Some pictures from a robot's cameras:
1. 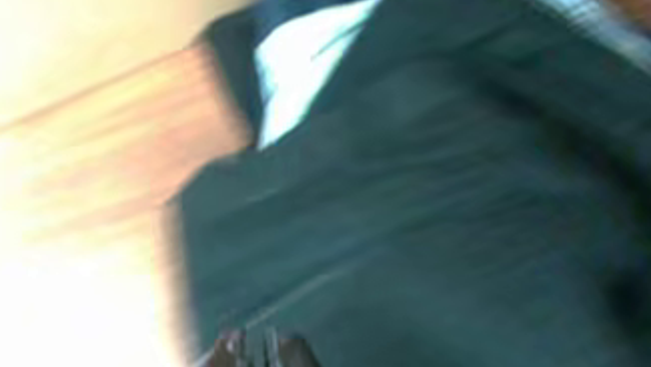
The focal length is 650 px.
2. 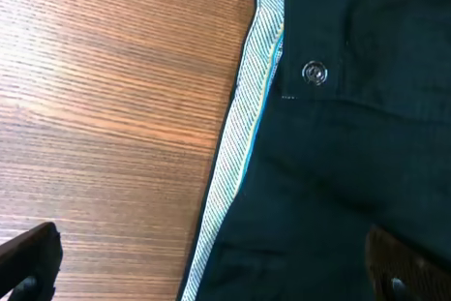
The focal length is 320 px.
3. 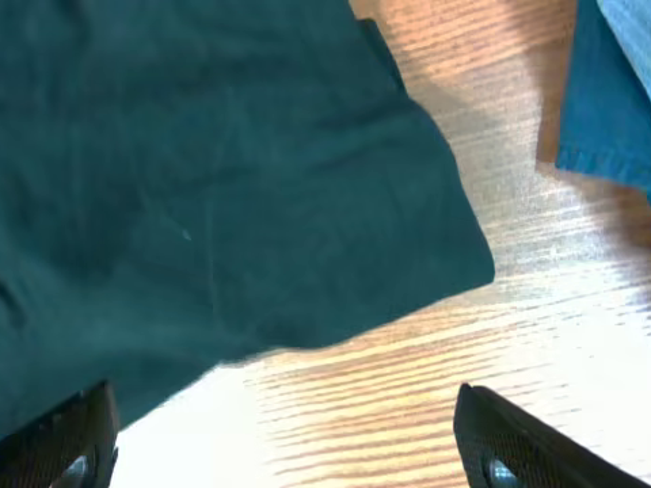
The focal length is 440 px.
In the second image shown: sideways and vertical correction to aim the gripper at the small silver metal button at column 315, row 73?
Go 63 mm right and 16 mm up.
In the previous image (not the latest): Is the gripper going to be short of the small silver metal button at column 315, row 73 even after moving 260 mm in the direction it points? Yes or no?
No.
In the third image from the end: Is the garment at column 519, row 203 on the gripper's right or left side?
Right.
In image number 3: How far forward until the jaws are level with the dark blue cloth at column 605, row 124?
Around 119 mm forward.
